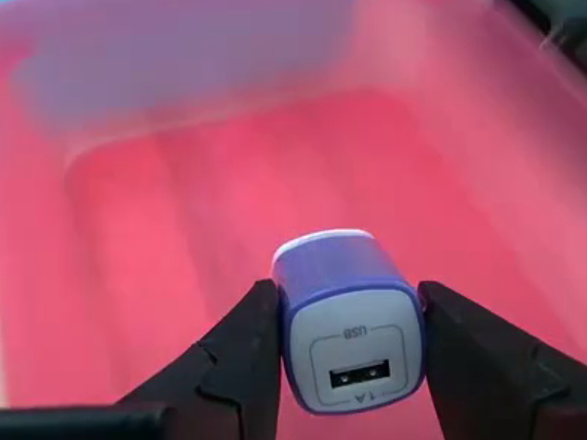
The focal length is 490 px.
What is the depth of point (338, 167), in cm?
22.1
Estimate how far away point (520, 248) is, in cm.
20.3
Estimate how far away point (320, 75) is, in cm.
24.0
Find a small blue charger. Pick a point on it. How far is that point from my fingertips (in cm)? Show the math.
Where the fingertips would meet: at (347, 299), depth ≈ 11.0 cm
Small blue charger: at (344, 332), depth ≈ 9.3 cm
Ahead = object depth − fingertip depth = 9.3 − 11.0 = -1.7 cm
Right of the fingertips ≈ -0.2 cm
Down from the fingertips ≈ 0.4 cm
Total distance = √(ahead² + right² + down²) = √((-1.7)² + (-0.2)² + 0.4²) = 1.8 cm
